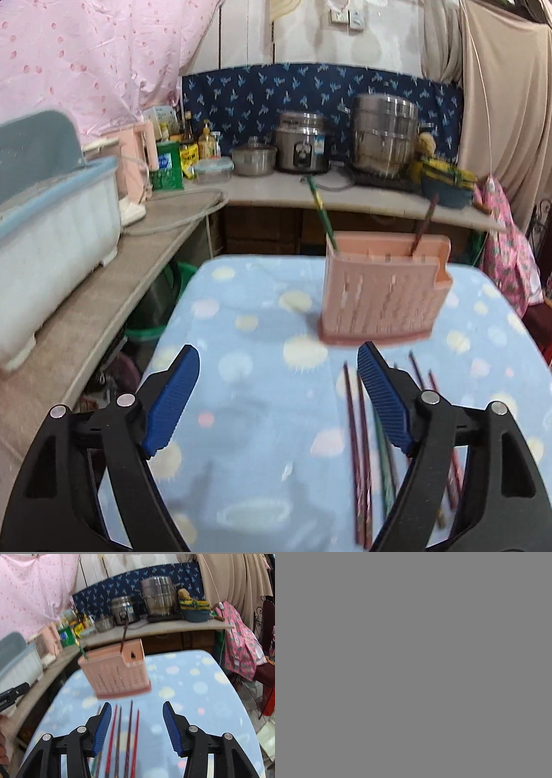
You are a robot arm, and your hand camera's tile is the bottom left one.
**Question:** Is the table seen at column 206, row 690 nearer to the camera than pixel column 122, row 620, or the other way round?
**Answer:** table seen at column 206, row 690

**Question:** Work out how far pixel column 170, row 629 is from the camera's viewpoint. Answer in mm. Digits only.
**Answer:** 746

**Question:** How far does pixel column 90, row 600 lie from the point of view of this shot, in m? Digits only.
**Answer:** 1.213

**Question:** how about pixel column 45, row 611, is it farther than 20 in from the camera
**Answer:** Yes

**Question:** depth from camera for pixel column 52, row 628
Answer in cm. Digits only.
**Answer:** 72.2

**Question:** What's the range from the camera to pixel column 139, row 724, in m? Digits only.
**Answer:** 0.284

